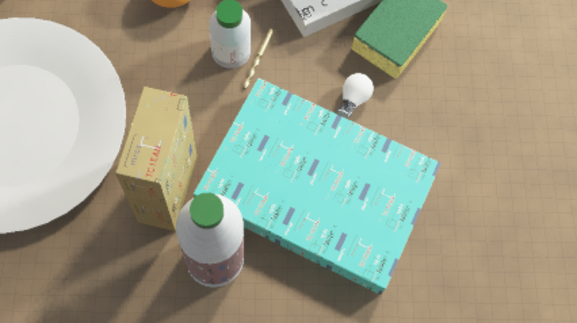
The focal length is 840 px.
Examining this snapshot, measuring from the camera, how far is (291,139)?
937 mm

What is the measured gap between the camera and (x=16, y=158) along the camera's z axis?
94.7cm

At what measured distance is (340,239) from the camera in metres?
0.903

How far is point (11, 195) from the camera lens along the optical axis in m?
0.930

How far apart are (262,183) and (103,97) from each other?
215mm

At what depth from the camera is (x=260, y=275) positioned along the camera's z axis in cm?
92.2

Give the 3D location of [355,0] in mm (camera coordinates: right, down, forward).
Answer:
(81, -195, 1001)

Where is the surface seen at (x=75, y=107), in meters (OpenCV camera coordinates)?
(-0.249, -0.063, 0.970)

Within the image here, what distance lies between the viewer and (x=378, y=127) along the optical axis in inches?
38.75

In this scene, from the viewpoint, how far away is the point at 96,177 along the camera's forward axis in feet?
3.053

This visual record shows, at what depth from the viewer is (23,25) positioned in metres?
0.987

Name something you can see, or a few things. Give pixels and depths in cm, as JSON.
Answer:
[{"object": "bottle", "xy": [211, 238], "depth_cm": 76.2}, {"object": "book", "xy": [321, 184], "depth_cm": 92.2}]
